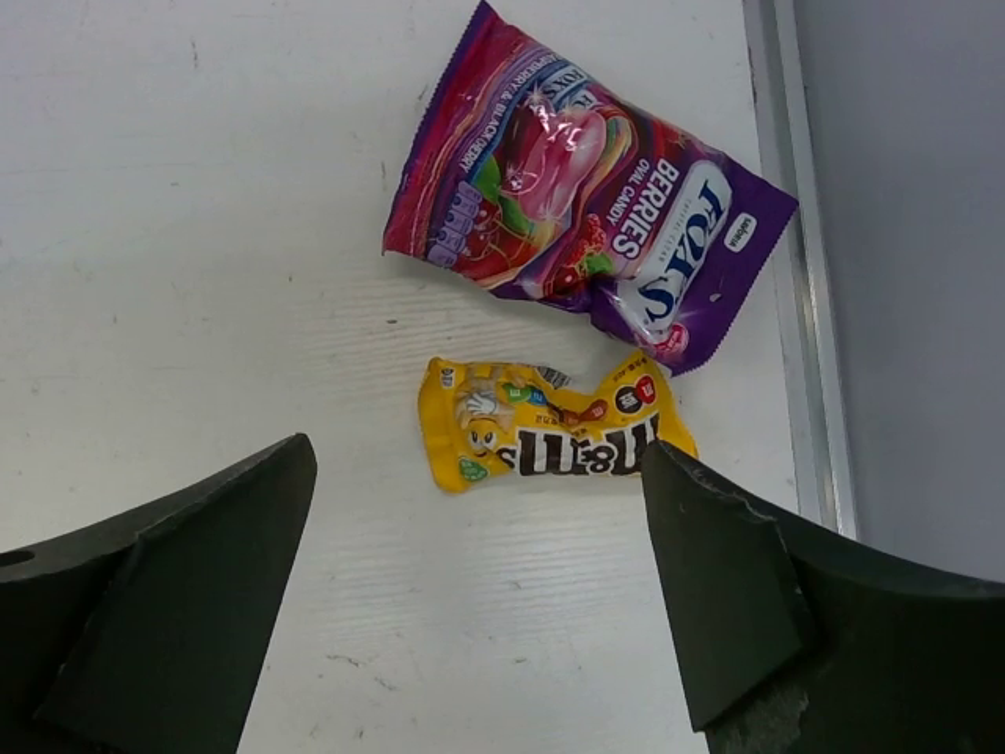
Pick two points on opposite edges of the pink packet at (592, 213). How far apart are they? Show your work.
Real span ≈ 16.4 cm
Edge pixels: (422, 118), (745, 299)
Apparent span = sqrt((745 - 422)^2 + (299 - 118)^2) = 370 px
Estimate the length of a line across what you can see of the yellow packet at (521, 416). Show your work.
Real span ≈ 11.5 cm
Edge pixels: (420, 427), (673, 401)
Apparent span = sqrt((673 - 420)^2 + (427 - 401)^2) = 254 px
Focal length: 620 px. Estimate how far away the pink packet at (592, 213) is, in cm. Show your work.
Depth = focal length * real span / apparent span = 620 * 16.4 / 370 = 27.5 cm
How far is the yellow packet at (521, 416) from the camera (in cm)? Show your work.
Depth = focal length * real span / apparent span = 620 * 11.5 / 254 = 28.1 cm
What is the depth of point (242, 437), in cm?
28.7
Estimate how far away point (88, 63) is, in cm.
28.1
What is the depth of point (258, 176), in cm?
28.8
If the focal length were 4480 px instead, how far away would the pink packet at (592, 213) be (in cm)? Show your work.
Depth = focal length * real span / apparent span = 4480 * 16.4 / 370 = 198.6 cm
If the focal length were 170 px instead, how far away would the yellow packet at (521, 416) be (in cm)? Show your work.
Depth = focal length * real span / apparent span = 170 * 11.5 / 254 = 7.7 cm
